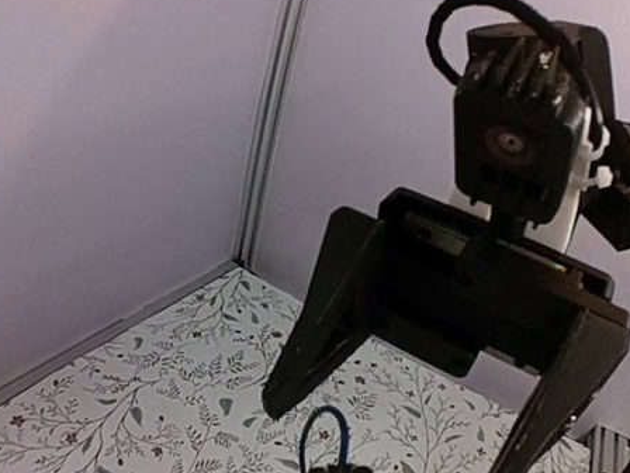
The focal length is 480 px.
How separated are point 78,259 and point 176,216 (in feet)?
0.62

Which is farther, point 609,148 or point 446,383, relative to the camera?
point 446,383

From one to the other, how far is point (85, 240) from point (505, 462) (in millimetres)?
585

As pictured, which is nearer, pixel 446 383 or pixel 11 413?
pixel 11 413

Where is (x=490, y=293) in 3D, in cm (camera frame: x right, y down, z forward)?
(6.5, 2.1, 17.0)

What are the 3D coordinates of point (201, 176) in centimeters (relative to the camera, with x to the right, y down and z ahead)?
(-18.1, -9.6, 75.0)

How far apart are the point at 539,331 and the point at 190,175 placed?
63.9 centimetres

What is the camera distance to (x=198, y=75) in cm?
64.2

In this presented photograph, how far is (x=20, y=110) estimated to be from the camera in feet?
1.39

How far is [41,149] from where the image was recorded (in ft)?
1.54

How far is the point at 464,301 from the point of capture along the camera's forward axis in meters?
0.18

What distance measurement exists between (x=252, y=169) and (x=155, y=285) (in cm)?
26.8

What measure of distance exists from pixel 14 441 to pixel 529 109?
1.976 feet

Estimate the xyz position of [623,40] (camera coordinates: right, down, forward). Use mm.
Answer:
(409, -265, 511)

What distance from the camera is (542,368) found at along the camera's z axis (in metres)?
0.18

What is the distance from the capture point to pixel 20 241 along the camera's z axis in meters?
0.49

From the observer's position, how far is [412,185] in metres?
0.74

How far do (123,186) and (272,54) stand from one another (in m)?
0.34

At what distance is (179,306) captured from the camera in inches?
29.68

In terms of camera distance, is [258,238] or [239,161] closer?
[239,161]

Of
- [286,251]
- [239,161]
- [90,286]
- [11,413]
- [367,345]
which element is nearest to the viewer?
[11,413]

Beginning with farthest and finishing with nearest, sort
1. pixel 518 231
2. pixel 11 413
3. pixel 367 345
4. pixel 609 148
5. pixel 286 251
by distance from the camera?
1. pixel 286 251
2. pixel 367 345
3. pixel 11 413
4. pixel 609 148
5. pixel 518 231

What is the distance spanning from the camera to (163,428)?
54.1 centimetres
